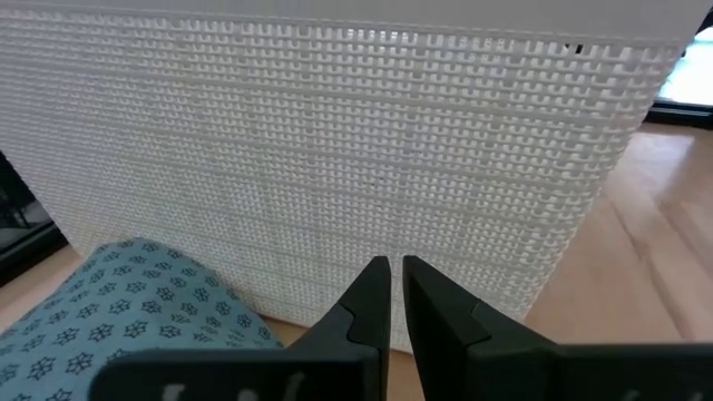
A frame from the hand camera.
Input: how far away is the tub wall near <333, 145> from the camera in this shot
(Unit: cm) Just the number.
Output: 14.6
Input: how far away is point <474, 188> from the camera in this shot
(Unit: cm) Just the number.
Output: 14.1
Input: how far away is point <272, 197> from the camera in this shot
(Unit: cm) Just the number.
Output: 17.3
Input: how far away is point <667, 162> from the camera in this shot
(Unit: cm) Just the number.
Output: 47.1
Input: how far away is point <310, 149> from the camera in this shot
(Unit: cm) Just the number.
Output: 15.1
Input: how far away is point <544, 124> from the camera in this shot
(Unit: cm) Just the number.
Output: 11.9
